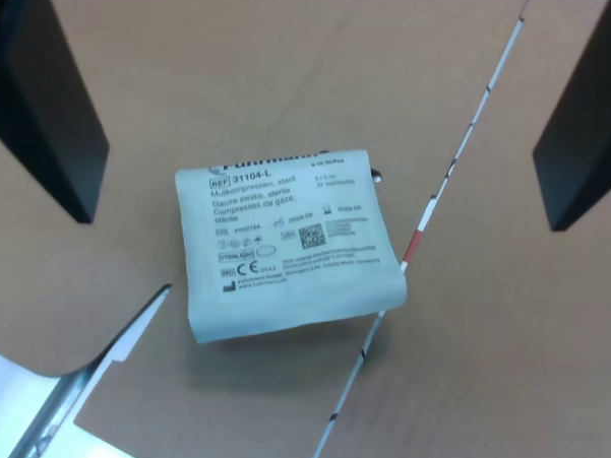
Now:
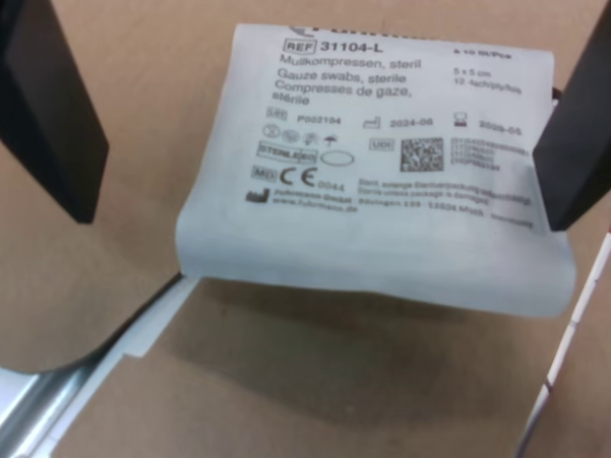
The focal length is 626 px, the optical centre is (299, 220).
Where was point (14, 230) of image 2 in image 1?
[34, 286]
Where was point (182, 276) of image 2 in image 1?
[144, 309]
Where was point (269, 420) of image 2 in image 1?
[202, 392]
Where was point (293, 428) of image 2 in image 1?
[216, 395]
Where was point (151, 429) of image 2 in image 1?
[132, 403]
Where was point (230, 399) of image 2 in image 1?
[178, 382]
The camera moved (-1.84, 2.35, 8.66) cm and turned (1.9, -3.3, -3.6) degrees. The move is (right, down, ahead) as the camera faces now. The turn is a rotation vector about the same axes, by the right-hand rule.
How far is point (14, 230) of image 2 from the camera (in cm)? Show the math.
In image 1: (34, 286)
Lens distortion: small
Without the rotation = (34, 286) rotated by (-1.9, 3.3, 3.6) degrees = (71, 290)
Disparity in y = 290 - 230 = 60 px
Pixels from centre = 290 - 220 = 70 px
Depth = (focal length · move down - pixels from centre · move ahead) / disparity = (626 · 2.35 - 70 · 8.66) / 60 = (1471.1 - 606.2) / 60 = 864.9 / 60 = 14.4 cm
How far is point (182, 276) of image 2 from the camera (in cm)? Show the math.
In image 1: (144, 309)
Lens distortion: small
Without the rotation = (144, 309) rotated by (-1.9, 3.3, 3.6) degrees = (175, 320)
Disparity in y = 320 - 276 = 44 px
Pixels from centre = 320 - 220 = 100 px
Depth = (focal length · move down - pixels from centre · move ahead) / disparity = (626 · 2.35 - 100 · 8.66) / 44 = (1471.1 - 866) / 44 = 605.1 / 44 = 13.8 cm
